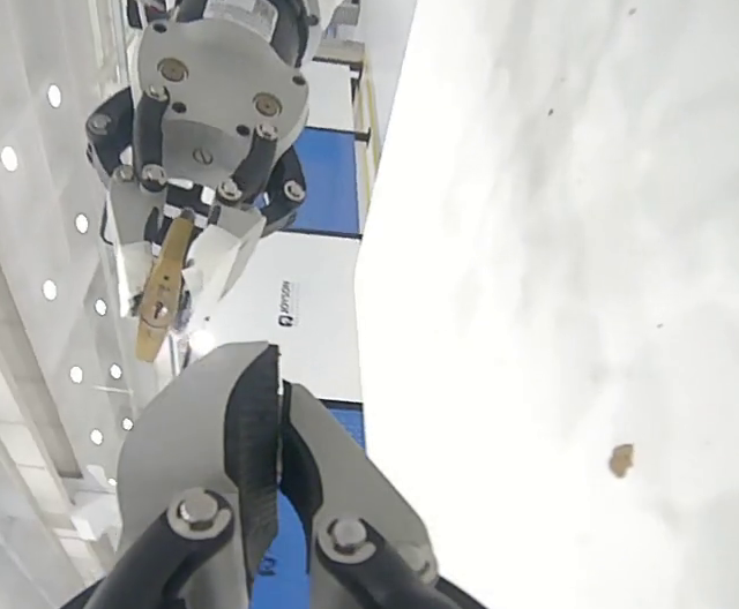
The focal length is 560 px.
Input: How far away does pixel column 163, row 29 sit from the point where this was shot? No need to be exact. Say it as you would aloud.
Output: Twenty-three centimetres
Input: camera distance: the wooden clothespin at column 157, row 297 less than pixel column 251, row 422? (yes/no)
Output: No
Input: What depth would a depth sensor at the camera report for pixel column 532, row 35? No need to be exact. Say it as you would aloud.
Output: Thirty-three centimetres
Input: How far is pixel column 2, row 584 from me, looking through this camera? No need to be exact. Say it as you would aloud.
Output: Four hundred twenty-five centimetres
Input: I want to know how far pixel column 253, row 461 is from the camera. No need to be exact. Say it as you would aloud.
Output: Eleven centimetres
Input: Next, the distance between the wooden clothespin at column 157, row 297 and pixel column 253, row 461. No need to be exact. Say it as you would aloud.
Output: Ten centimetres
